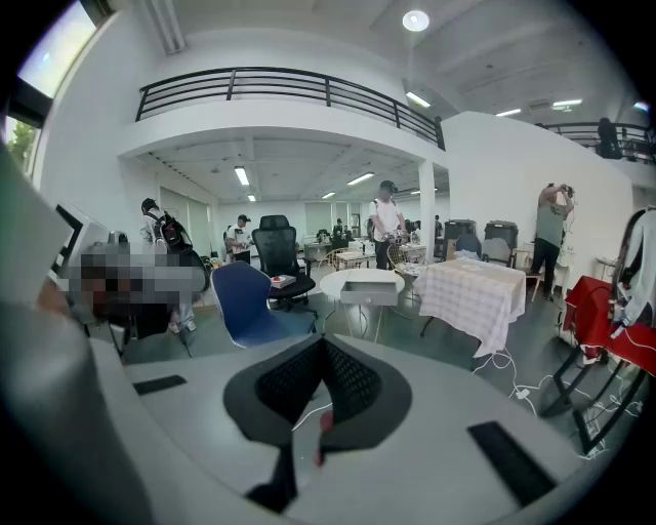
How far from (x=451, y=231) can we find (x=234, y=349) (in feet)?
12.644

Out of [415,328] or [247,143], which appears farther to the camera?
[247,143]

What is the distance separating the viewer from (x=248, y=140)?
78.00 inches

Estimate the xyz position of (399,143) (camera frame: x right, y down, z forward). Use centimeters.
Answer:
(129.4, -212.0, 223.8)

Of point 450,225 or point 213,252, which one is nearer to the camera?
point 450,225

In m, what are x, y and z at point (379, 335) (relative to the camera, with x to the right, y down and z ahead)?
(0.485, 0.686, 1.306)

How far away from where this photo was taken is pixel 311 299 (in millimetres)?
2065

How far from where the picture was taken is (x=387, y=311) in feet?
5.602

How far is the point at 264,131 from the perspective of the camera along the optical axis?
1.626m

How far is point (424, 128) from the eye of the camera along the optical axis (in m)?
2.666

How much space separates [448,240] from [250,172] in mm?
4813

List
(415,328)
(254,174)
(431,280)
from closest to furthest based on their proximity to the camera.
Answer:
1. (431,280)
2. (415,328)
3. (254,174)

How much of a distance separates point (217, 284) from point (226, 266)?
0.463 feet

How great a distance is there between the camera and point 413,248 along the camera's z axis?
9.347 ft

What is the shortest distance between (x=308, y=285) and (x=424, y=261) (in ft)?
9.458

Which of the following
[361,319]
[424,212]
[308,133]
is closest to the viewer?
[361,319]

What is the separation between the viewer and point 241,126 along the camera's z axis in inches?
55.35

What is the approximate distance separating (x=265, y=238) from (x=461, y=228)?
3.316 m

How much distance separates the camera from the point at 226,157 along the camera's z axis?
2440mm

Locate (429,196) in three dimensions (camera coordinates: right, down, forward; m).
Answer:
(2.152, -1.357, 2.759)

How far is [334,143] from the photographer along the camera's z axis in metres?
2.547

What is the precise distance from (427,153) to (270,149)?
3.229m

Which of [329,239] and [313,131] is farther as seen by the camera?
[329,239]
